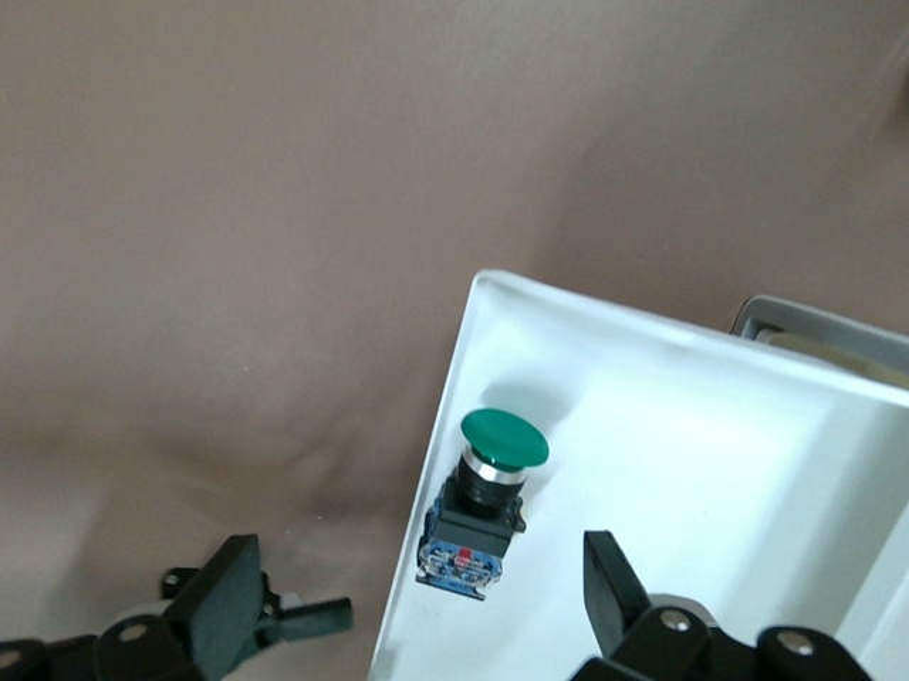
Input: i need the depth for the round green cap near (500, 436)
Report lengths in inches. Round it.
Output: Around 9 inches.
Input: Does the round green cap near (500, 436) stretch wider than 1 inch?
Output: Yes.
